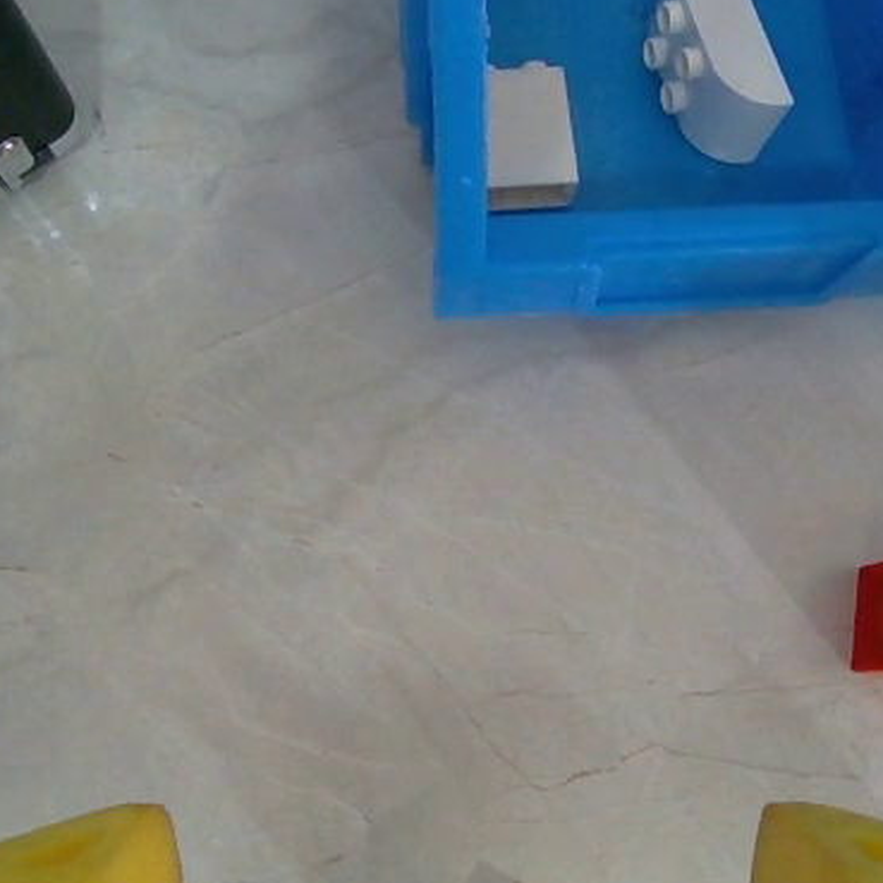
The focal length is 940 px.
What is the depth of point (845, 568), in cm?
27.9
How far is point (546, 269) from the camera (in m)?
0.233
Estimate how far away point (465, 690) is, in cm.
26.6
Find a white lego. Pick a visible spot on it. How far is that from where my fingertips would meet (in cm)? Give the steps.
Where the fingertips would meet: at (465, 856), depth ≈ 9.3 cm
White lego: at (707, 49), depth ≈ 26.7 cm
Forward = object depth − fingertip depth = 26.7 − 9.3 = 17.4 cm
Right of the fingertips ≈ 7.1 cm
Down from the fingertips ≈ -16.5 cm
Straight-line distance = √(forward² + right² + down²) = √(17.4² + 7.1² + (-16.5)²) = 25.0 cm
